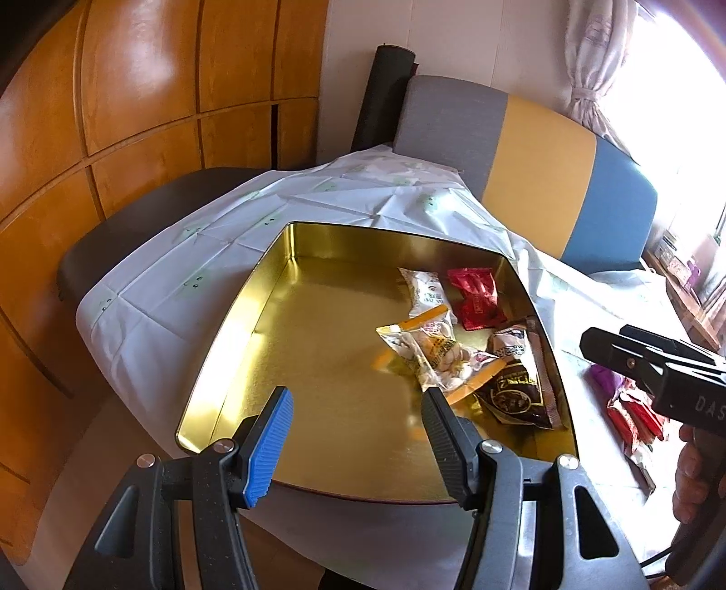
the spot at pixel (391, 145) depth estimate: 37 inches
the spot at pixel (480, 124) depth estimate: 29 inches
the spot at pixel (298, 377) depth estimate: 9 inches
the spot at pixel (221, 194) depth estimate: 20 inches
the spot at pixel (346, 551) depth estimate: 5 inches
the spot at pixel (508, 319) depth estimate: 11 inches
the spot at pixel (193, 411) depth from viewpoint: 6 inches
